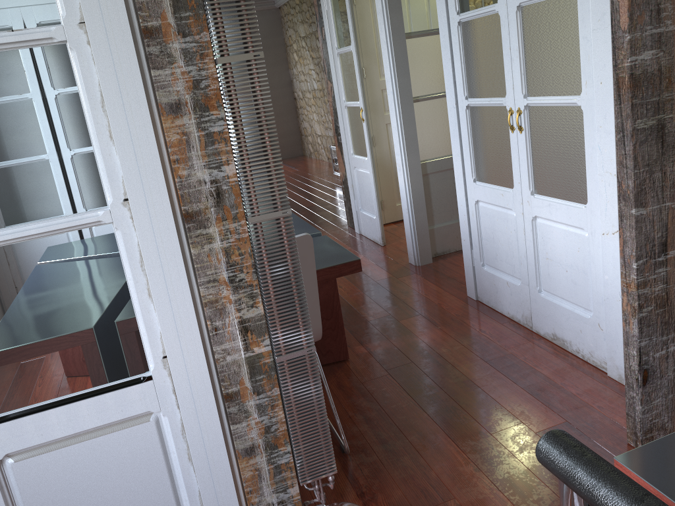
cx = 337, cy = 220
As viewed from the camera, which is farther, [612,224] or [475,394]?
[475,394]

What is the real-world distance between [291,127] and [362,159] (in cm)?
679

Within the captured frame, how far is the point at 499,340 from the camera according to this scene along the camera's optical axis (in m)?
2.94

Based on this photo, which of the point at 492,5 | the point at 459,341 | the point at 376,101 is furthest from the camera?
the point at 376,101

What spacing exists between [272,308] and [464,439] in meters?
1.12

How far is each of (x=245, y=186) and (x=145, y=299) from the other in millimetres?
387

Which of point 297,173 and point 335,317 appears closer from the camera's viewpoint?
point 335,317

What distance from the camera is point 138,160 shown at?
4.63ft

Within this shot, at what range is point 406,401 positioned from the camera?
2.54 meters

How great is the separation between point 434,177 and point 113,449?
123 inches

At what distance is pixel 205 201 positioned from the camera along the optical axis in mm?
1468

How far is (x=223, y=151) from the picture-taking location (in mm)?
1460

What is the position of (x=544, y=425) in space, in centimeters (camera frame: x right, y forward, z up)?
(80, 224, -79)

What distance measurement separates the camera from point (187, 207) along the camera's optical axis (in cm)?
146

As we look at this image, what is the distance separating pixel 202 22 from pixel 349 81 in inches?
135

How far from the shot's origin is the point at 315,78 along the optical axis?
9.73 meters

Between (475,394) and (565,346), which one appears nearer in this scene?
(475,394)

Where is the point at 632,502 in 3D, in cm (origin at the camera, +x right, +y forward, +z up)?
(25, 50, -24)

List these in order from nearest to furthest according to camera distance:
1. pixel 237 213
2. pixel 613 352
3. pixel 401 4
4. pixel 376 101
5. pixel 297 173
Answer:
pixel 237 213 < pixel 613 352 < pixel 401 4 < pixel 376 101 < pixel 297 173

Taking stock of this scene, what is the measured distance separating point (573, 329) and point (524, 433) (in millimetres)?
662

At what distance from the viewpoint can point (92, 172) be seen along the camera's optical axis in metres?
1.41

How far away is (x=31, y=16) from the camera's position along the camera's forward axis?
131cm

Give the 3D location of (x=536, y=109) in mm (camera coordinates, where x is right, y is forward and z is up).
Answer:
(883, 2594, 495)
